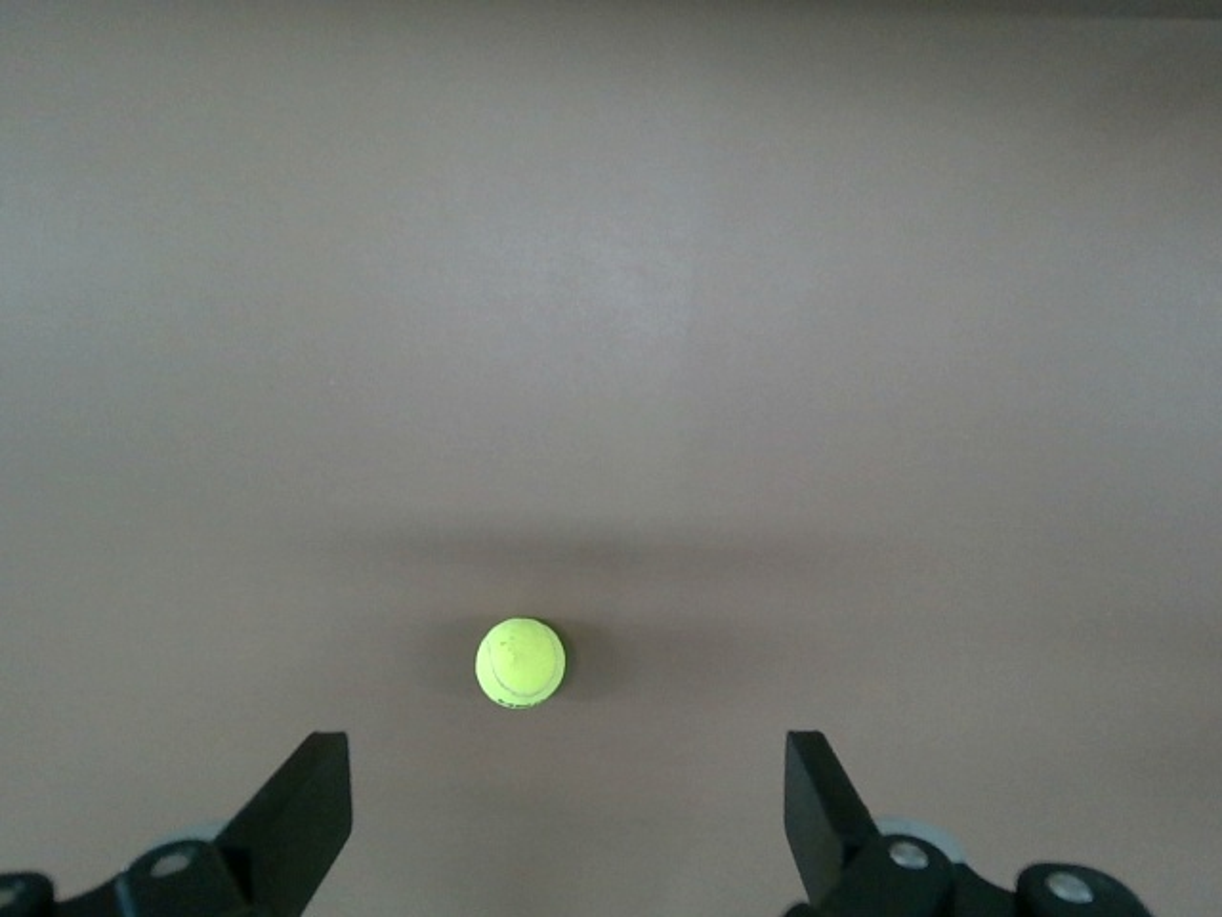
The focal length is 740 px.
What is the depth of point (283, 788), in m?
0.126
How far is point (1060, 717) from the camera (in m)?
0.591
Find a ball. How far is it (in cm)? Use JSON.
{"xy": [520, 660], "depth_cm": 53.0}
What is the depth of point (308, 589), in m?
0.580
